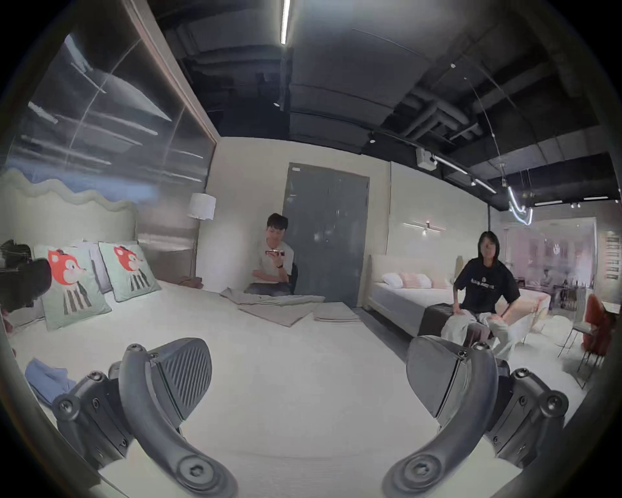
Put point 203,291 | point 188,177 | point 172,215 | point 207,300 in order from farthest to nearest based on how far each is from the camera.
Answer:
point 188,177 > point 172,215 > point 203,291 > point 207,300

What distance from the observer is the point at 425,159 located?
3057 millimetres

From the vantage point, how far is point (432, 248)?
3.270 meters

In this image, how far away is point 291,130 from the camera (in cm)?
262.2

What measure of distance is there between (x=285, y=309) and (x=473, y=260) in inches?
64.86

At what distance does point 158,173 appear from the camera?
57.49 inches

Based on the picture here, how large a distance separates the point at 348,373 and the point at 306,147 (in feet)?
10.724

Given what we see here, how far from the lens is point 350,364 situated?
2.029 feet

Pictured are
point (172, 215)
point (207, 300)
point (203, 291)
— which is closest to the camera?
point (207, 300)

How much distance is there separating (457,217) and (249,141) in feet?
15.338

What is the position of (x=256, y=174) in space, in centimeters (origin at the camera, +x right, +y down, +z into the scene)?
(-91.0, -125.6, 282.5)

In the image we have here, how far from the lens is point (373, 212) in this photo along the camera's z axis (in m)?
3.108

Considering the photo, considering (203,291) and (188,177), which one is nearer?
(203,291)

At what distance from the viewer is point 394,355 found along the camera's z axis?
26.84 inches

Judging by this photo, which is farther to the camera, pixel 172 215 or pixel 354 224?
pixel 354 224

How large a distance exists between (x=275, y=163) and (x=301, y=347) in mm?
2900

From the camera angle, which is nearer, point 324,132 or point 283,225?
point 283,225

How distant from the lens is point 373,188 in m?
3.102

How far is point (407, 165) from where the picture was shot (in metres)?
3.214

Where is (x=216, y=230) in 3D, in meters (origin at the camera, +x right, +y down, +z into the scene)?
(-1.528, -0.323, 2.724)

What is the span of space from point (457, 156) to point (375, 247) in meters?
2.962

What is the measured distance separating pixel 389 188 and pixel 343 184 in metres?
0.926

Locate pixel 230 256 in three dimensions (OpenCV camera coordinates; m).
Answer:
(-1.283, 0.110, 2.759)
